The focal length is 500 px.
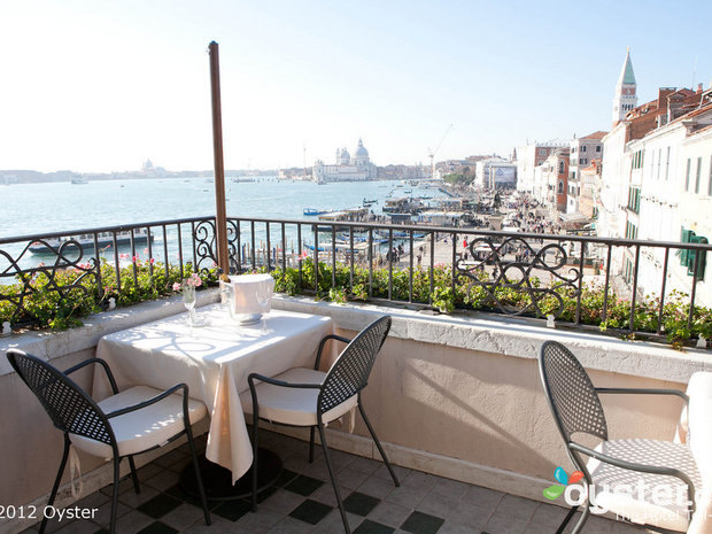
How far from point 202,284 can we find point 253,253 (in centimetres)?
56

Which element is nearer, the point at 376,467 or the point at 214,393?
the point at 214,393

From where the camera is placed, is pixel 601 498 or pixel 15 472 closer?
pixel 601 498

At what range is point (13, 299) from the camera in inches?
136

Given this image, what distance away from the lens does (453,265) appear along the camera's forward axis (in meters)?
3.85

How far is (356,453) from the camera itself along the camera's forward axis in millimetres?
3987

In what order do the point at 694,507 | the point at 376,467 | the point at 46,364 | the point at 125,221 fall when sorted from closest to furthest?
the point at 694,507 < the point at 46,364 < the point at 376,467 < the point at 125,221

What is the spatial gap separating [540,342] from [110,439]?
257cm

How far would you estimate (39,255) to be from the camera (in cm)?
5406

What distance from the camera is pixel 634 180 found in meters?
36.5

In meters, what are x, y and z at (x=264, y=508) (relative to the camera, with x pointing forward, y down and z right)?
(3.29, 1.58, -0.60)

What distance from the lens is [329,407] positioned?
3.05 meters

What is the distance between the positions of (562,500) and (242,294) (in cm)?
257

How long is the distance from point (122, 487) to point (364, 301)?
2232mm

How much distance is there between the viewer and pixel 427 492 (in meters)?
3.48

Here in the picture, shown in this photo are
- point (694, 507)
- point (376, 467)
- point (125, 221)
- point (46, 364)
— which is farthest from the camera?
point (125, 221)

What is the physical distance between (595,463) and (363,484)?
1695 millimetres

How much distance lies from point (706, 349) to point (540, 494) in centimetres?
140

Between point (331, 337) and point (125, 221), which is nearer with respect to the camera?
point (331, 337)

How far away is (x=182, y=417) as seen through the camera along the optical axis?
9.88 feet

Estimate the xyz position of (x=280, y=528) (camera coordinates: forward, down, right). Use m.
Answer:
(3.09, 1.61, -0.46)

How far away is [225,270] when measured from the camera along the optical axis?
4.20m

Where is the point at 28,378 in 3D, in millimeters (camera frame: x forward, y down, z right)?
(2646, 580, -1705)
